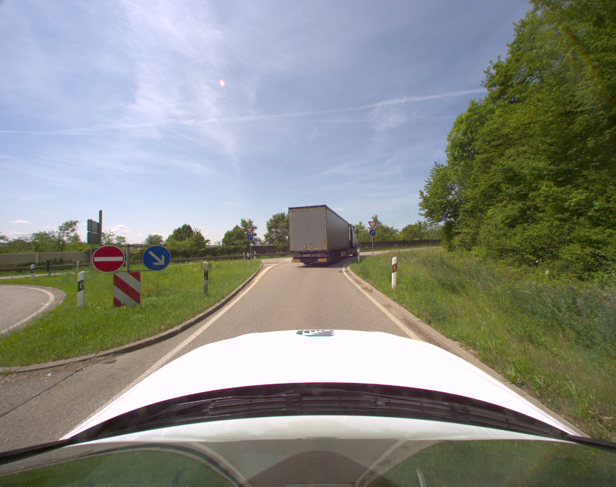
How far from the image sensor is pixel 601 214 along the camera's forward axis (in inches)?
268

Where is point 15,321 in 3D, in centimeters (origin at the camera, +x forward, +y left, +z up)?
(569, 705, -184)

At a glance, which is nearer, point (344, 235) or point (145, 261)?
point (145, 261)

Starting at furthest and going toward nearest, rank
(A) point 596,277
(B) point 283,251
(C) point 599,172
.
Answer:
1. (B) point 283,251
2. (C) point 599,172
3. (A) point 596,277

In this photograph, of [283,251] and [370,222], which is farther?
[283,251]

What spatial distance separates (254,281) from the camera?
32.1 ft

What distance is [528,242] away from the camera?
1005 centimetres

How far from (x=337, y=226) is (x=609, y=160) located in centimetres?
1404

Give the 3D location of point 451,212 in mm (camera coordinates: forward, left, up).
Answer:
(21427, -13399, 2853)

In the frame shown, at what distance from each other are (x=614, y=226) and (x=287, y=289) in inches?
387

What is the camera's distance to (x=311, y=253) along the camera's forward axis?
1820cm

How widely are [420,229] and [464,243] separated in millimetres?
58431

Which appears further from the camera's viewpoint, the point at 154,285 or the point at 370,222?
the point at 370,222

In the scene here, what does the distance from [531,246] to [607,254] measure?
4.09 meters

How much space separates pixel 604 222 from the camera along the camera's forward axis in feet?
22.5

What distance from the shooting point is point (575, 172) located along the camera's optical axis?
7779mm

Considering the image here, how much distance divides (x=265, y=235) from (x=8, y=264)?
111ft

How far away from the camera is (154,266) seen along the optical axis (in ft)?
18.1

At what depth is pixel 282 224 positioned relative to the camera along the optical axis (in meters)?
46.6

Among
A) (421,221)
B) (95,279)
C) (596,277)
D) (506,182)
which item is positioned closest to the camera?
(596,277)

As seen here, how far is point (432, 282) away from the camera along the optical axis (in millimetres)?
6655

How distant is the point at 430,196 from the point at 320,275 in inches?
752

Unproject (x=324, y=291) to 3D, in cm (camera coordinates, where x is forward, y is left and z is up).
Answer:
(726, -52, -150)
